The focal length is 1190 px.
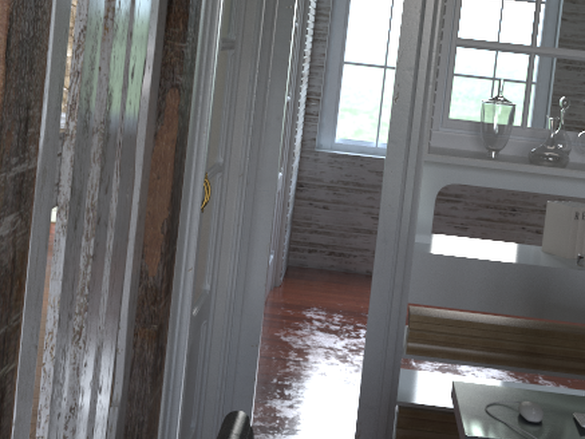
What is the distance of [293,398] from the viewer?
17.3 ft

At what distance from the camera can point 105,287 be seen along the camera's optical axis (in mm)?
2291

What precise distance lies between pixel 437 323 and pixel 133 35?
234 centimetres

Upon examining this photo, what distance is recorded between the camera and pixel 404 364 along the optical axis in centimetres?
598

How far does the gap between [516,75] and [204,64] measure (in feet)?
6.33

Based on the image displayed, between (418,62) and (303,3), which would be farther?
(303,3)

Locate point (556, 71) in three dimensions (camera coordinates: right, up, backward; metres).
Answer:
(1.00, 0.56, -4.46)

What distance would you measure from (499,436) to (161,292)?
827mm

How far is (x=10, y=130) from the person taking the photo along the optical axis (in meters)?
1.37

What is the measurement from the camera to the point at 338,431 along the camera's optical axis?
490 cm

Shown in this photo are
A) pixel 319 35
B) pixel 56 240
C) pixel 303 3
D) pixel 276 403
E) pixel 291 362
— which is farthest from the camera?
pixel 319 35

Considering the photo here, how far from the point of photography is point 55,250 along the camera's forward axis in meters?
1.90

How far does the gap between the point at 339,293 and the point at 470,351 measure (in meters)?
3.15

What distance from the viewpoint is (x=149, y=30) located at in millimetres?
2445

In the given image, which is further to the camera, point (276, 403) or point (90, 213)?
point (276, 403)

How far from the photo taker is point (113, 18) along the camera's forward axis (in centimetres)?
203

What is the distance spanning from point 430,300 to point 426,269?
112 mm

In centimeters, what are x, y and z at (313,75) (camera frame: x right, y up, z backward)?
(14, 97, -791)

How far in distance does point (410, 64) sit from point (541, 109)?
652 mm

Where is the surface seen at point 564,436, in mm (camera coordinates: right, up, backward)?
(623, -495, -2767)

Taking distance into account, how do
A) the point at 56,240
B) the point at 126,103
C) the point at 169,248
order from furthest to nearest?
the point at 169,248
the point at 126,103
the point at 56,240

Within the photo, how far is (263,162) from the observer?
4224 mm
